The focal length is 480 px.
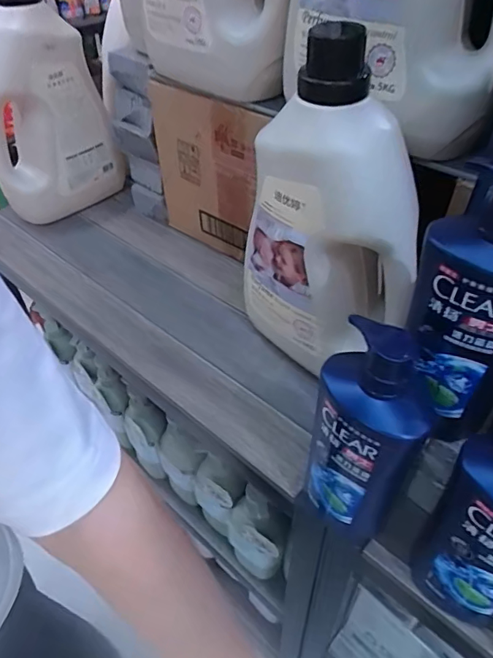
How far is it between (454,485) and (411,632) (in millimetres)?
346

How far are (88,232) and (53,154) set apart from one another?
13.3 cm

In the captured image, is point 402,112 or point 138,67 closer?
point 402,112

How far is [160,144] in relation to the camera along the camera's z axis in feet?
2.41

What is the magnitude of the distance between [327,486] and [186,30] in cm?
51.8

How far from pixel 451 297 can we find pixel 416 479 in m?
0.21

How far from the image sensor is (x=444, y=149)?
1.473 ft

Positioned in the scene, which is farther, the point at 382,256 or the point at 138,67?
the point at 138,67

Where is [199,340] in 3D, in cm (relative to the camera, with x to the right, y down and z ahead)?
(-6.3, 1.6, 63.5)

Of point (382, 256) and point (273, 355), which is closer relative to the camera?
point (382, 256)

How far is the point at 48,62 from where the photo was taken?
0.68 m

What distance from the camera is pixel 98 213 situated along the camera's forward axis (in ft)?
2.82

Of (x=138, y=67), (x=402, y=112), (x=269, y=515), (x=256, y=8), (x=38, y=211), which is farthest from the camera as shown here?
(x=38, y=211)

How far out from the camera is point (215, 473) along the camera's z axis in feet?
2.29

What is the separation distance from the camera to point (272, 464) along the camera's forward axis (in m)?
0.50

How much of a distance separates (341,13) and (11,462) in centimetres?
42.5

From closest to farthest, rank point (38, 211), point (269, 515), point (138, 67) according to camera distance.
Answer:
point (269, 515) < point (138, 67) < point (38, 211)

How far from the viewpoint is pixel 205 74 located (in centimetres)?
56.6

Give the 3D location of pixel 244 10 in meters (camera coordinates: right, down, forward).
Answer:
(-0.002, -0.360, 0.537)

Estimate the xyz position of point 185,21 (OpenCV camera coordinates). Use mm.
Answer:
(-70, -351, 543)

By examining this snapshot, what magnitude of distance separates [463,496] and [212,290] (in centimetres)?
47.0

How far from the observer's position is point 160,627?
288 millimetres

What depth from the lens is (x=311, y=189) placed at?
41.1 centimetres
